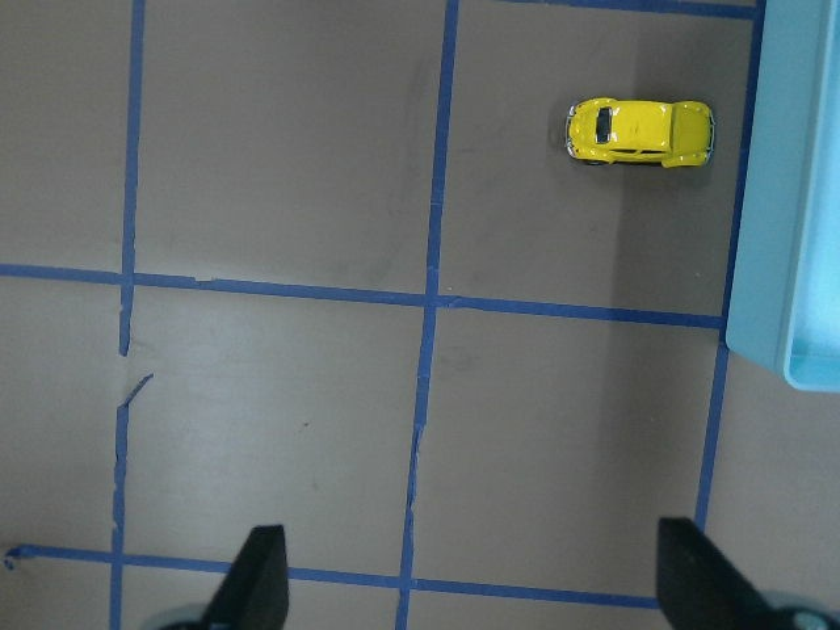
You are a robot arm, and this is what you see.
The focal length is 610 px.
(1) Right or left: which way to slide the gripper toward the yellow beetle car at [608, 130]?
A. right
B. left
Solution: A
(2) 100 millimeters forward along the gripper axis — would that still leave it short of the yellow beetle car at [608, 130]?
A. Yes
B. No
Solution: A
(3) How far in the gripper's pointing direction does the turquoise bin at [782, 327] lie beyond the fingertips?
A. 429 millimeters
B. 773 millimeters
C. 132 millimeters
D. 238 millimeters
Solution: D
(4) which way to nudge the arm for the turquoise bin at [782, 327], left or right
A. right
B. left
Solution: A
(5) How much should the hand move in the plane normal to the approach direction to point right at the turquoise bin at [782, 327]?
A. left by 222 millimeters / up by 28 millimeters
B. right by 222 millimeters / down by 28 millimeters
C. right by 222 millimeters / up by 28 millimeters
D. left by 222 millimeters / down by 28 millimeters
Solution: C
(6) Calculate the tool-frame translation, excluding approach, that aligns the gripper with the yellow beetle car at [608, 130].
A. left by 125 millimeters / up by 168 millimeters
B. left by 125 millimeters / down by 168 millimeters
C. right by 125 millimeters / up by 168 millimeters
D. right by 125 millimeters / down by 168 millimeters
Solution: C
